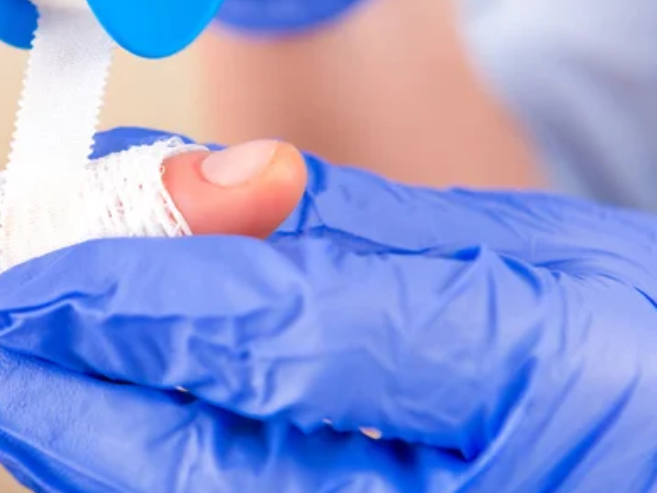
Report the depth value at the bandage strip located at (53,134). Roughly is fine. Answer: about 26 centimeters
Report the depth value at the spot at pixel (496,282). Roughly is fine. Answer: about 24 centimeters
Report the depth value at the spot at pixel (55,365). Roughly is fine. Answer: about 24 centimeters
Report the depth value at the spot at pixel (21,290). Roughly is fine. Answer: about 24 centimeters
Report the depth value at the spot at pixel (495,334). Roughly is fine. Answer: about 24 centimeters
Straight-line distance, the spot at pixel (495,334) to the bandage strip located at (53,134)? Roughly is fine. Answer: about 8 centimeters
